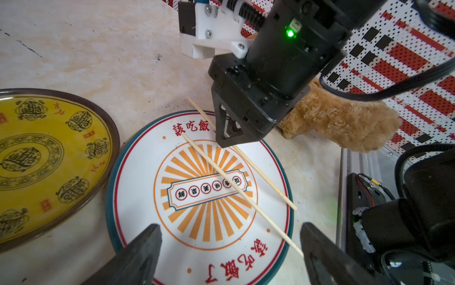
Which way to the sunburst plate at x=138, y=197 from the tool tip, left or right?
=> Left
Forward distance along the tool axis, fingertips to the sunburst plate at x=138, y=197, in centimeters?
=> About 5.2 centimeters
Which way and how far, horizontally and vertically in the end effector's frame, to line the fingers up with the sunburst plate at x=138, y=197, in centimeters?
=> Left: 8.8 centimeters and down: 2.7 centimeters
